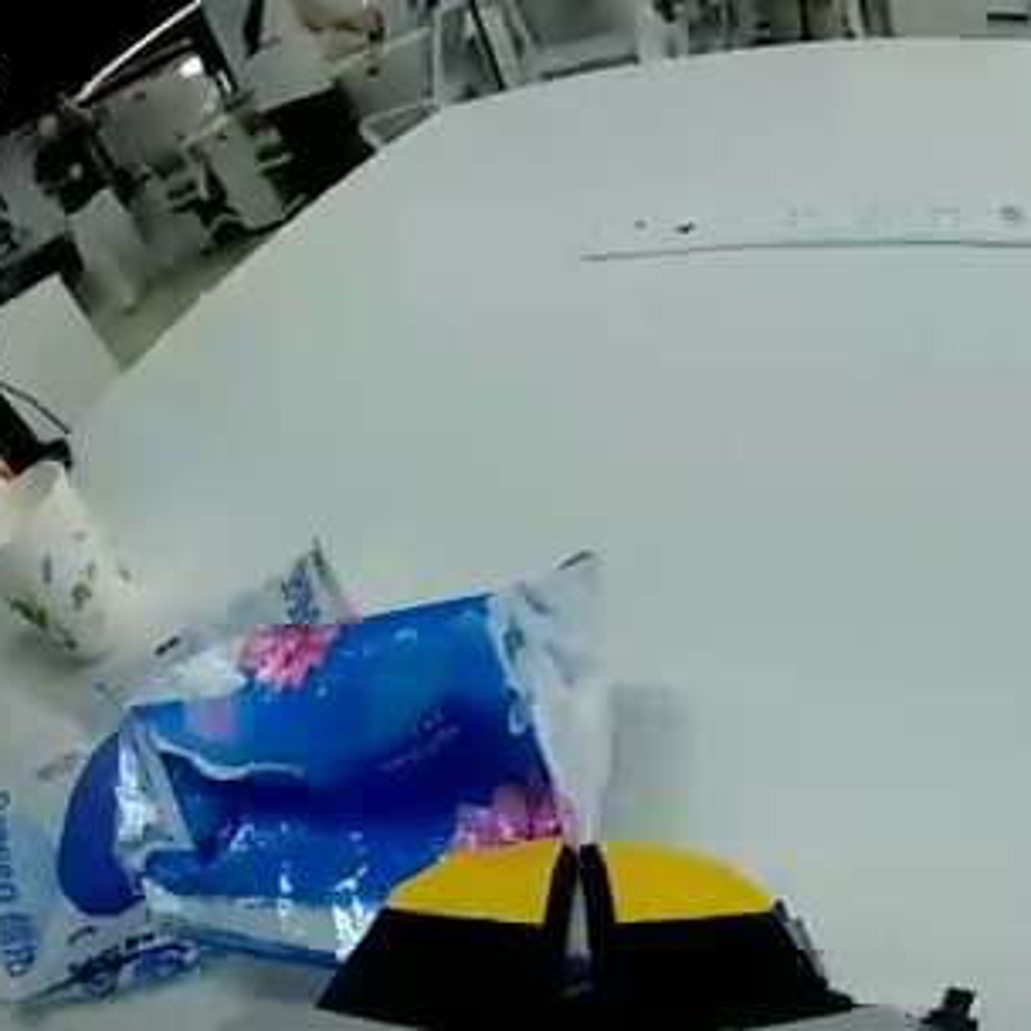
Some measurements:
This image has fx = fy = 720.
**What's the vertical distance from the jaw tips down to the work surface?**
5.5 cm

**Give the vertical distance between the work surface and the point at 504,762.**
6.9 cm

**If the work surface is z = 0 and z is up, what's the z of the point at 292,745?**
7.2 cm

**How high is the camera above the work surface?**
18.1 cm

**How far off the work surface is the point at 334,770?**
6.8 cm

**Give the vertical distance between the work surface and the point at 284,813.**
6.1 cm

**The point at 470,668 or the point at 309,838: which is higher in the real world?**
the point at 470,668

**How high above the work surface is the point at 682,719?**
0.0 cm

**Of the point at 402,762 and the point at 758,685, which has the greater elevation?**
the point at 402,762

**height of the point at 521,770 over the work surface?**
6.8 cm

